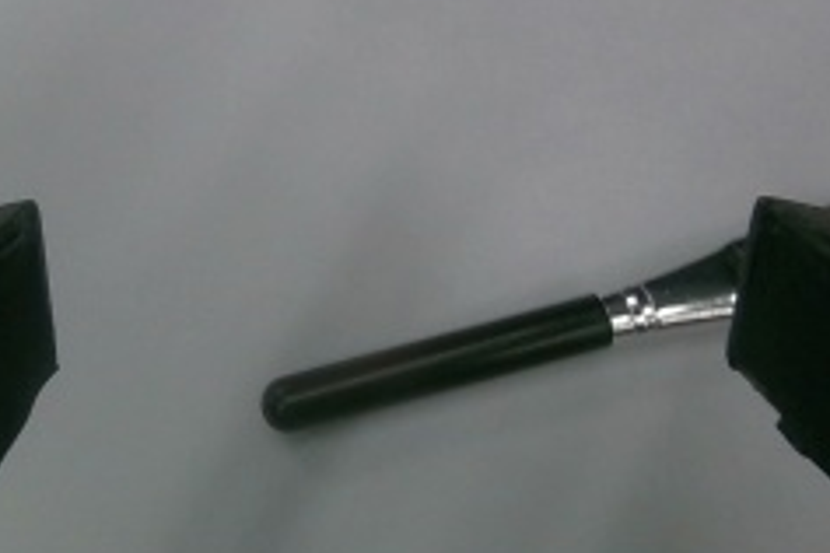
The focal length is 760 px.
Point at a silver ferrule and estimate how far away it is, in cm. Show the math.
Pixel: (684, 295)
Opposite edges: (671, 273), (692, 324)
Size in pixels = √((692 - 671)² + (324 - 273)²) = 55 px
True size ≈ 1.2 cm
Distance from the camera = focal length · true size / size in pixels = 760 · 1.2 / 55 = 16.6 cm
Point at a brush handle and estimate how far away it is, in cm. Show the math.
Pixel: (478, 351)
Opposite edges: (263, 410), (608, 317)
Size in pixels = √((608 - 263)² + (410 - 317)²) = 357 px
True size ≈ 7.5 cm
Distance from the camera = focal length · true size / size in pixels = 760 · 7.5 / 357 = 16.0 cm
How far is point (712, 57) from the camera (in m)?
0.188
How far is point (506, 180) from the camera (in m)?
0.182
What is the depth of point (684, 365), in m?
0.164
